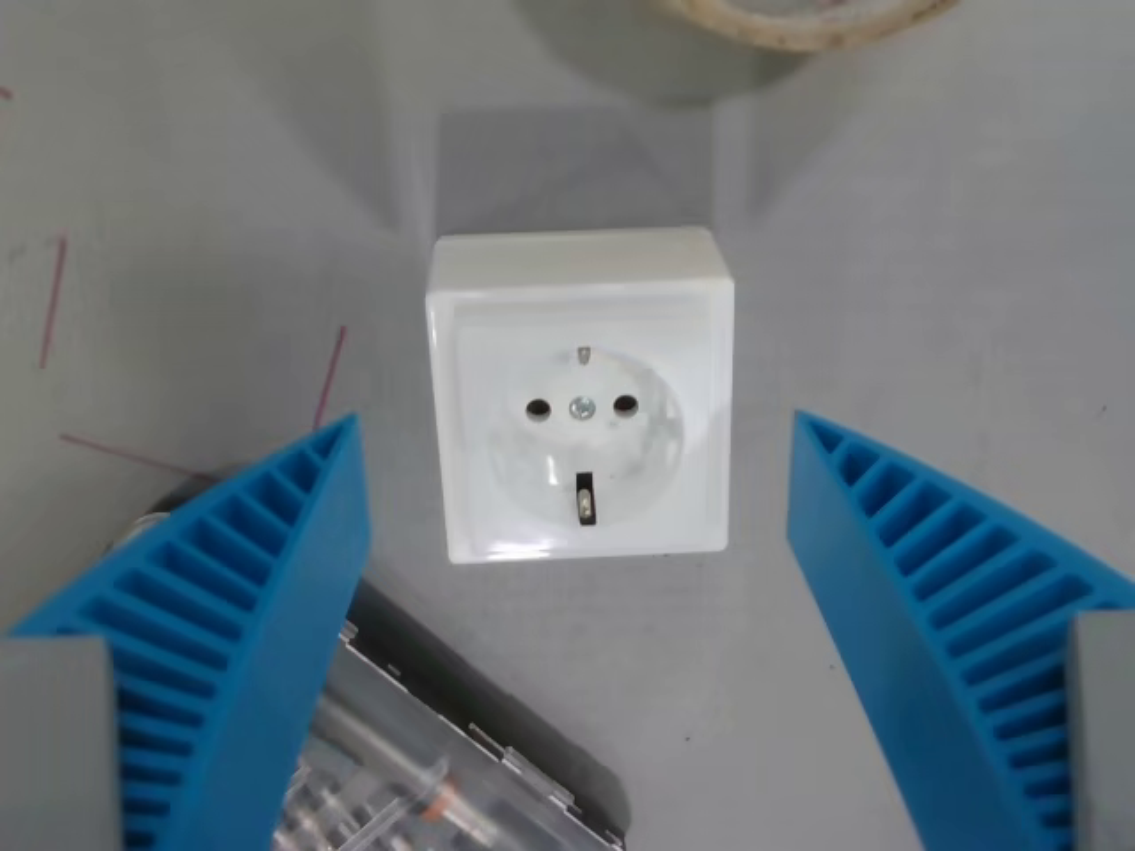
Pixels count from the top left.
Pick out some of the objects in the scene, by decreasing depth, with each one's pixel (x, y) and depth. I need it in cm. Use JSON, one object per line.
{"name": "clear plastic box", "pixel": [378, 768], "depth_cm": 28.7}
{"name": "white power socket", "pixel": [582, 382], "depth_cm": 22.8}

